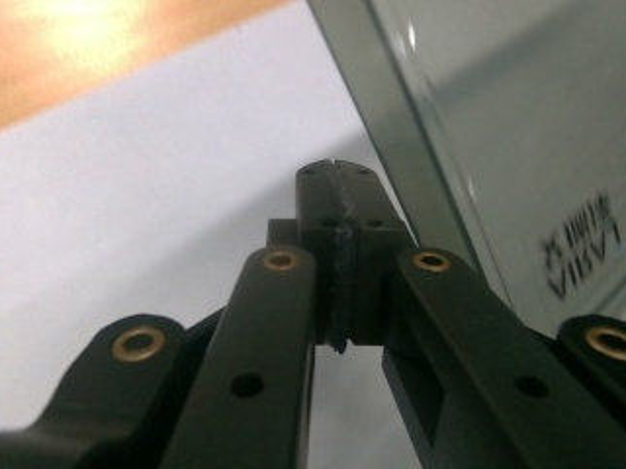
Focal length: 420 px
Measured from the camera, pixel (247, 40) is 16.5 centimetres away.
The vector from pixel (306, 112) to pixel (294, 157) has a length of 2.0 centimetres.
Of pixel (4, 210) and pixel (26, 28), the one in front from the camera's view is pixel (4, 210).
Along the camera's viewing axis, pixel (294, 157) is 14.7 centimetres out.
